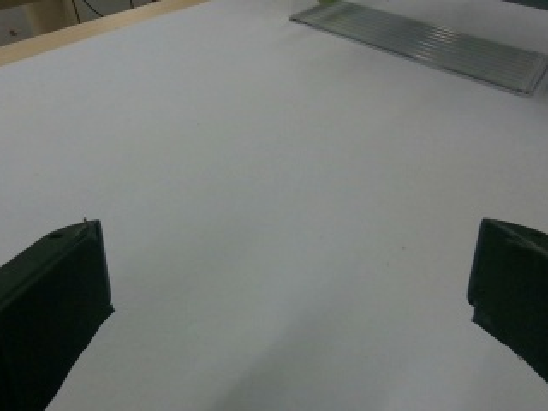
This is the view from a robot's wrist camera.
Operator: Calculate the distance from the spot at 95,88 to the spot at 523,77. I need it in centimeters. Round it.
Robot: Around 37 cm.
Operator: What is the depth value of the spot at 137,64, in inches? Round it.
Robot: Around 13 in.
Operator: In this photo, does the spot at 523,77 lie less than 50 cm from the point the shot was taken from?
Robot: Yep.
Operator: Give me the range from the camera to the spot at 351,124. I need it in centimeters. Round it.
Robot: Around 28 cm.
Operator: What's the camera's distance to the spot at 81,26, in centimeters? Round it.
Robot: Around 43 cm.
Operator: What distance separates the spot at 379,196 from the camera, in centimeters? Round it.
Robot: Around 23 cm.
